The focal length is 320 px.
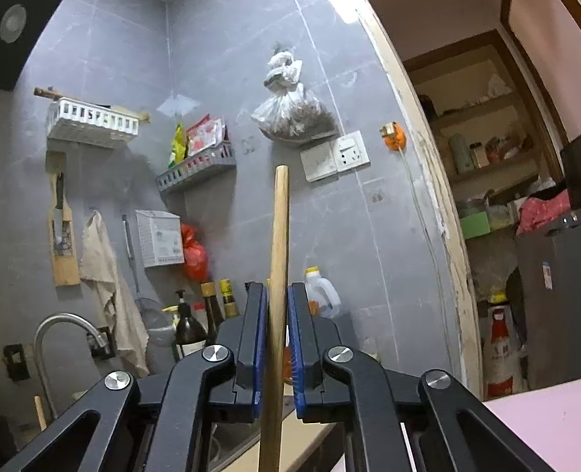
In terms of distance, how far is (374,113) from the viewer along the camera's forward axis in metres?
0.727

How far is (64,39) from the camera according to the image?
66.6 cm

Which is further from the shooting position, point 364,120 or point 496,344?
point 496,344

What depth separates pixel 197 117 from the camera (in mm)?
1007

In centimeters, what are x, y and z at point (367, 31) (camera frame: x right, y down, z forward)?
(22.0, -55.3, 71.9)

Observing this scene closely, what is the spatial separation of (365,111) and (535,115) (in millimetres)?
1511

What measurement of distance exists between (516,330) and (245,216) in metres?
1.509

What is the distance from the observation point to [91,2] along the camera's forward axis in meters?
0.757

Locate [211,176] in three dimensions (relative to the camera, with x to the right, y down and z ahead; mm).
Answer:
(-243, -184, 946)

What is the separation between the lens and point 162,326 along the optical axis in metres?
0.819

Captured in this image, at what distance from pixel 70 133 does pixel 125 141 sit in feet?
0.562

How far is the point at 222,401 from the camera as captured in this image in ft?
0.237

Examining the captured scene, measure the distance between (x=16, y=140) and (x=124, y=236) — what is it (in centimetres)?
41.1

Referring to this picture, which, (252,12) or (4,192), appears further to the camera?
(252,12)

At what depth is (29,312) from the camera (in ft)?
1.677

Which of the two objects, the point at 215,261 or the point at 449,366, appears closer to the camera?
the point at 449,366

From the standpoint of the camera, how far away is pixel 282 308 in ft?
0.393
